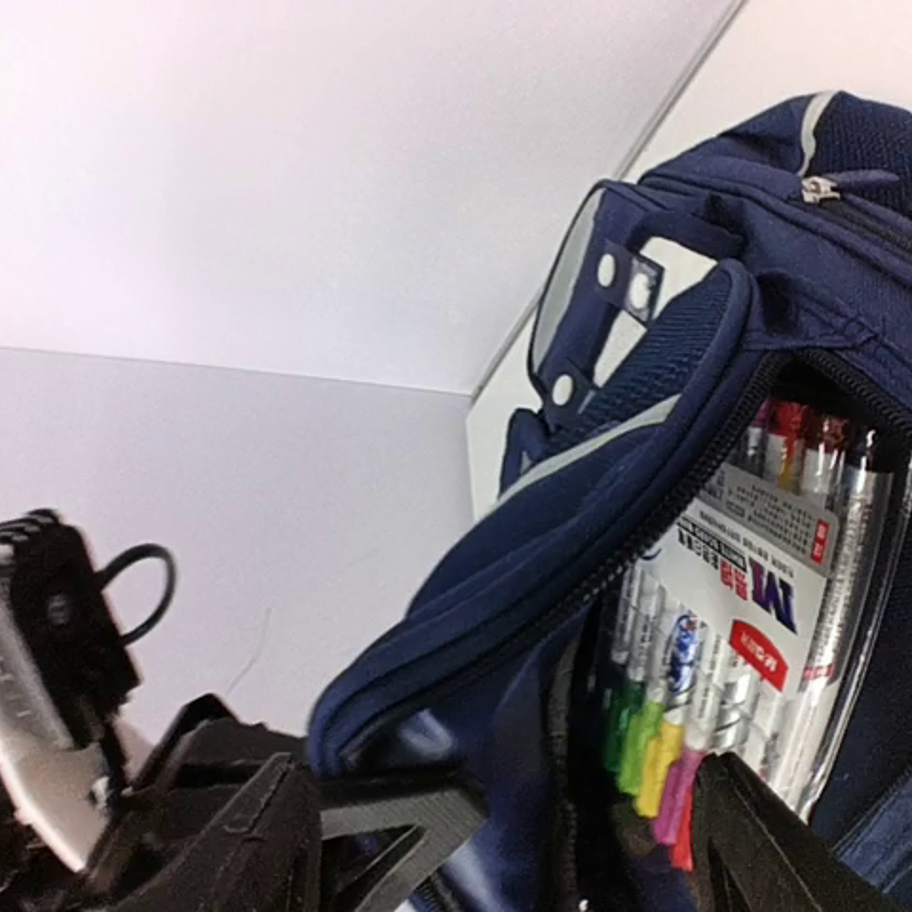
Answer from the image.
**Question:** Tell me the sideways distance I'd have to cover to line up with the bag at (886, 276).
**Answer:** Right 8.5 cm

**Question:** In this wrist-cam shot, should you move up or down to point straight at the bag?
**Answer:** Up

**Question:** Along the tool's pointing axis, how far past the tip is the bag?
**Answer:** 7.7 cm

